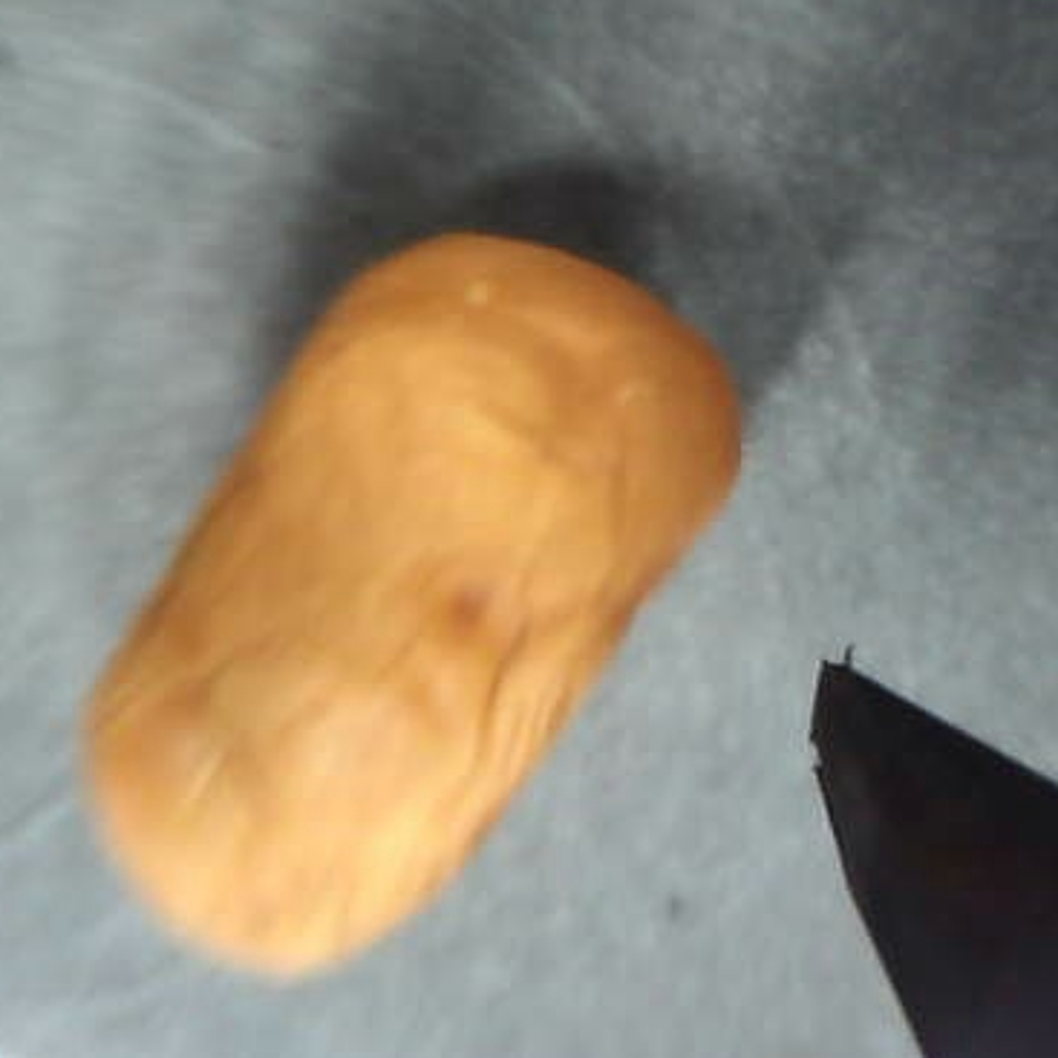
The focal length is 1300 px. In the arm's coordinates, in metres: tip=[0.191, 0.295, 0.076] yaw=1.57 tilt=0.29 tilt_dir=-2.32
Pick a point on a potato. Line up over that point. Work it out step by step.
Potato: at (494, 442)
Spot straight below the gripper: (359, 713)
Error right in the picture ~ 0.012 m
Error up in the picture ~ 0.025 m
Picture right, in the arm's axes = (cos(yaw), sin(yaw)) = (cos(1.57), sin(1.57)) = (0.001, 1.000)
Picture up, in the arm's axes = (-sin(yaw), cos(yaw)) = (-1.000, 0.001)
Move = error right * picture right + error up * picture up = 0.012 * (0.001, 1.000) + 0.025 * (-1.000, 0.001) = (-0.025, 0.012) m
New position = tip + move = (0.191, 0.295) + (-0.025, 0.012) = (0.166, 0.307) m
Distance to move = sqrt((-0.025)**2 + 0.012**2) = 0.028 m
Lined up already (within 0.02 m)? 0.028 >= 0.02, so no
